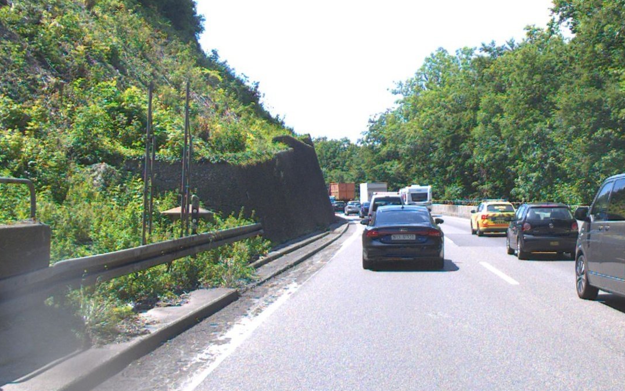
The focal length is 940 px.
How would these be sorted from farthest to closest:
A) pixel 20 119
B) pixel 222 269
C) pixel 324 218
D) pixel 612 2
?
pixel 324 218 → pixel 612 2 → pixel 20 119 → pixel 222 269

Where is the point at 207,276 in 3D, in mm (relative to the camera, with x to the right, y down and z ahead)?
(-1696, 1248, 15489)

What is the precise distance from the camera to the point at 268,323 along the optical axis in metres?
12.1

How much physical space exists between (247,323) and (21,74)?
56.0 ft

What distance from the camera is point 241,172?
1040 inches

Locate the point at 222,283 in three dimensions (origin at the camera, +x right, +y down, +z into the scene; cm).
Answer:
(-148, 140, 1587)

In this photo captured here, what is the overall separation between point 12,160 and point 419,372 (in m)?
13.9

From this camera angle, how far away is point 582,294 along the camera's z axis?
1551 centimetres

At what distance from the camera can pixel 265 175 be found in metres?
31.9

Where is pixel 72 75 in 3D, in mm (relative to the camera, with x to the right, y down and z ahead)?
(-7368, -3544, 29822)

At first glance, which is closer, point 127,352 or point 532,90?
point 127,352

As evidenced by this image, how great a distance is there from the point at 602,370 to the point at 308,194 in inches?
1476

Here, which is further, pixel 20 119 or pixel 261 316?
pixel 20 119

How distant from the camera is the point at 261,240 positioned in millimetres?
23276

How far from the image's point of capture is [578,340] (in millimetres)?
10407

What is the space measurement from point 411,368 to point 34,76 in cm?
2129

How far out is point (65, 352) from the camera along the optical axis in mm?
8641

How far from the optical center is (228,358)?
947 cm

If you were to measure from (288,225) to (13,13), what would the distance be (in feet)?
36.6

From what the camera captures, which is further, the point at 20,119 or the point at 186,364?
the point at 20,119

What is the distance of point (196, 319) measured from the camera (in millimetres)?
11422

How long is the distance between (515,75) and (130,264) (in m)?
62.0

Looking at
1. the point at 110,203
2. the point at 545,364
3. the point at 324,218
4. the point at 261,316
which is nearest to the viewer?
the point at 545,364
